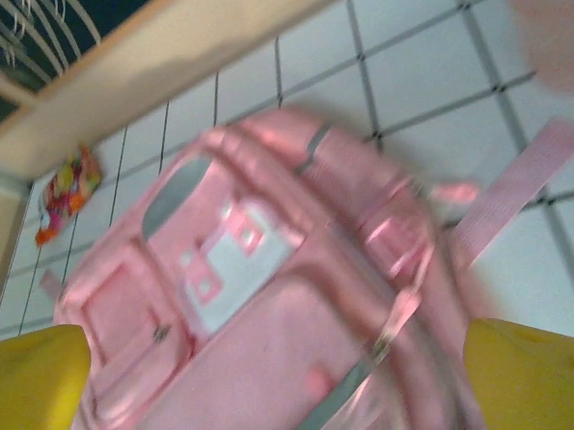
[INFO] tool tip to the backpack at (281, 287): 18.6 cm
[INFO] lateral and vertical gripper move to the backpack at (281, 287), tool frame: 0.9 cm right, 10.6 cm down
